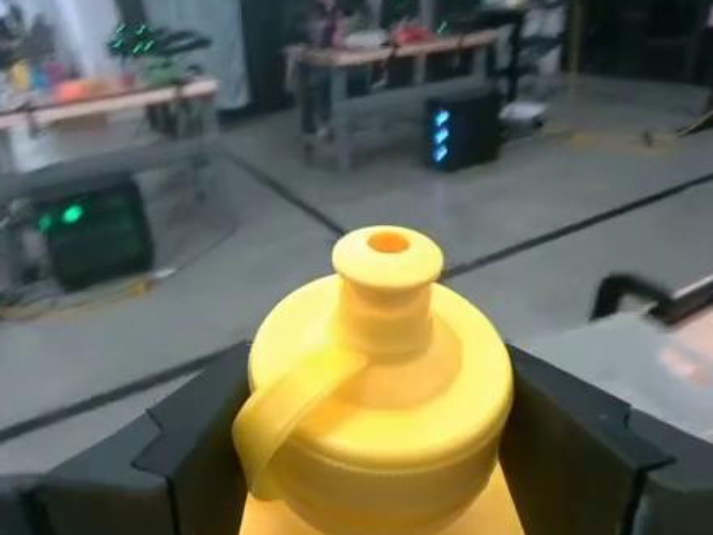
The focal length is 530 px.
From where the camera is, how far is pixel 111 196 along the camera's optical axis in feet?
8.411

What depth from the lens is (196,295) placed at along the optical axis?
2.524m

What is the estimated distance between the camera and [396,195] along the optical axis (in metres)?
3.507

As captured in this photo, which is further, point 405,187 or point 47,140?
point 405,187

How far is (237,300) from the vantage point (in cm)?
245.7

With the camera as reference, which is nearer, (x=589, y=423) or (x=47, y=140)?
(x=589, y=423)

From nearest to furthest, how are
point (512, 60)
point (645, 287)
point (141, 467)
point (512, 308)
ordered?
point (141, 467) → point (645, 287) → point (512, 308) → point (512, 60)

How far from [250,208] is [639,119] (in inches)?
136.77

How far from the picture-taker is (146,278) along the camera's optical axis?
8.847ft

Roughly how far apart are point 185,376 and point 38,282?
51.82 inches

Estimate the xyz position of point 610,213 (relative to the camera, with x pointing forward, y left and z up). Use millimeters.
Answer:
(3097, -1451, 310)

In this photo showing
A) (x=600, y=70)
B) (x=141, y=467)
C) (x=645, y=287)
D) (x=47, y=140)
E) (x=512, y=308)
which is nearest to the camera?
(x=141, y=467)

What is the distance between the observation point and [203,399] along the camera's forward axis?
0.077m

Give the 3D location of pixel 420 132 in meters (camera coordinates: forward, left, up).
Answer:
(4.501, -0.532, 1.142)

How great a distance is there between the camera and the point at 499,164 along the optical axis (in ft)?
12.924

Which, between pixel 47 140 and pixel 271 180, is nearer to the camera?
pixel 47 140

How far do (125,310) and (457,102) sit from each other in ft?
8.148

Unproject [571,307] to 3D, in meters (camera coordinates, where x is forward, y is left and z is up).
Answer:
(2.279, -0.909, -0.170)

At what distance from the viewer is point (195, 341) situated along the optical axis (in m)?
2.194

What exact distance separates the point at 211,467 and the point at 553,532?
52mm

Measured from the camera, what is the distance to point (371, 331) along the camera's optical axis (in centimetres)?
8.0

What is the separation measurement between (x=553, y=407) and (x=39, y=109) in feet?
9.386

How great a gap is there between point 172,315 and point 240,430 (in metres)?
2.458
